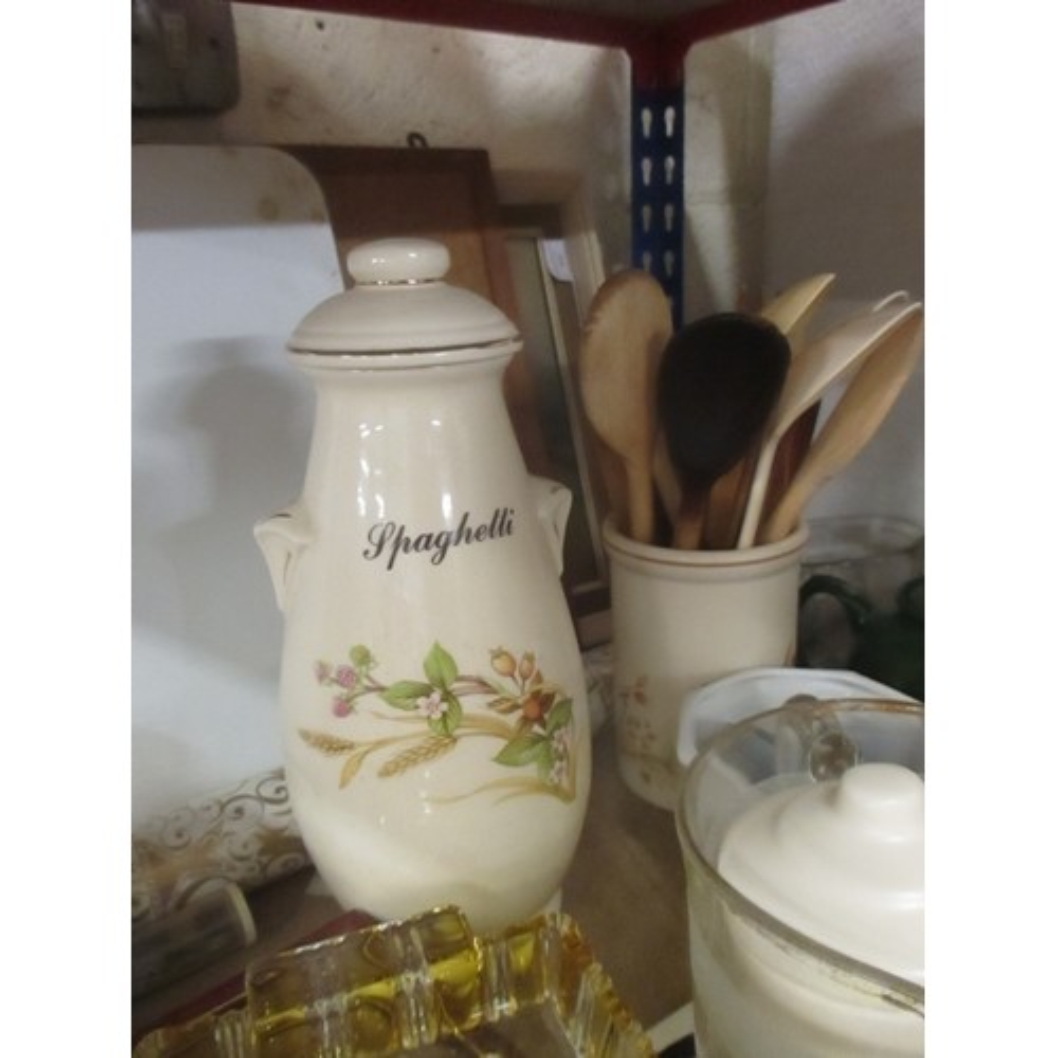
<question>From the white ceramic lid located at (403, 307), how far is the dark wooden spoon located at (716, 405)?</question>
<answer>I get 202 millimeters.</answer>
<question>Quick one: depth of the spot at (824, 130)?</question>
<answer>It's 1138 millimeters away.</answer>
<question>Compare the white ceramic lid located at (403, 307) with the wooden spoon located at (627, 386): which one is closer to the camera?</question>
<answer>The white ceramic lid is nearer the lens.</answer>
<question>Please report the distance between the lens and the dark wooden spoon located at (716, 405).</question>
<answer>The camera is 862 millimeters from the dark wooden spoon located at (716, 405).</answer>
<question>Depth check: which is nearer the camera, the spot at (436, 100) or the spot at (420, 500)?</question>
<answer>The spot at (420, 500).</answer>
<question>Work out how far the cream ceramic spaghetti jar located at (428, 608) is from the camera's viewpoint.</question>
<answer>That's 755 millimeters.</answer>
